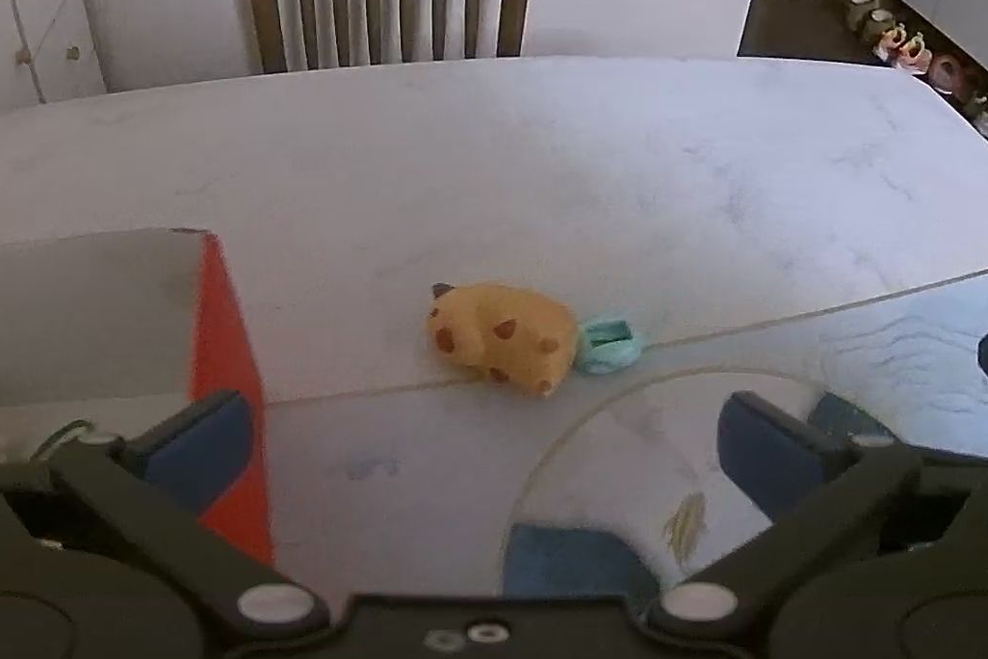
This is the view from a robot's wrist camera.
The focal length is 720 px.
1. If this image were projected onto a see-through screen, is the red-edged cardboard box at (0, 348) on the right or left for viewers behind the screen?
Right
2. If the image were mistakenly rotated 180 degrees, which side of centre would the red-edged cardboard box at (0, 348) land on, left or right?
Right
